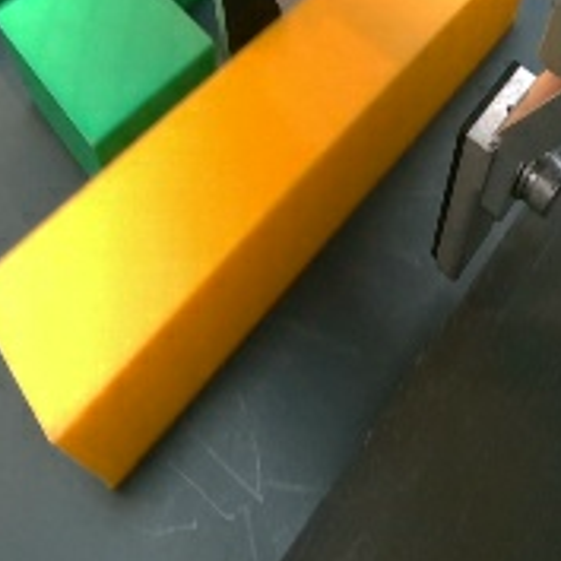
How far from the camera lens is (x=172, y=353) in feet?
0.39

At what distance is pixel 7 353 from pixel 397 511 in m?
0.09

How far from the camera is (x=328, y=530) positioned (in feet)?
0.38

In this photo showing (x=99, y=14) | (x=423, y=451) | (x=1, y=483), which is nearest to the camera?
(x=423, y=451)

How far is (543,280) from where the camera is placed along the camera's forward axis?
122 millimetres

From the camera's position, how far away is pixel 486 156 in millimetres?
102

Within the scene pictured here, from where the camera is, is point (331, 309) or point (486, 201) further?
point (331, 309)

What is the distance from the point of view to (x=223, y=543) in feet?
0.42

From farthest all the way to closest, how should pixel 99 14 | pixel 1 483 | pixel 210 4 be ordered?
pixel 210 4
pixel 99 14
pixel 1 483

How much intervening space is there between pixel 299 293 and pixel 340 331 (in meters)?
0.02

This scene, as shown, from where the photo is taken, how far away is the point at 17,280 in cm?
11.8

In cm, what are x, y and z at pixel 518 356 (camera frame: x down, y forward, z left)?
(1.3, 11.1, -5.5)

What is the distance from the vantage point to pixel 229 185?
0.410 ft

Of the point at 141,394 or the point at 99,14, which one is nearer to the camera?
the point at 141,394

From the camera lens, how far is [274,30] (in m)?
0.15

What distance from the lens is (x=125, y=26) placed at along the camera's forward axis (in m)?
0.16

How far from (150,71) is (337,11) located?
59 mm

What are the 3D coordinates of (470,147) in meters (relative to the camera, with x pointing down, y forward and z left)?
(-0.022, 0.104, -0.042)

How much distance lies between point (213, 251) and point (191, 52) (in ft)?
0.20

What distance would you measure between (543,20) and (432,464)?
6.36 inches

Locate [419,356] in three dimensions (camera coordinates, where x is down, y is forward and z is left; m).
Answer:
(0.017, 0.144, -0.041)

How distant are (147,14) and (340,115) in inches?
2.86
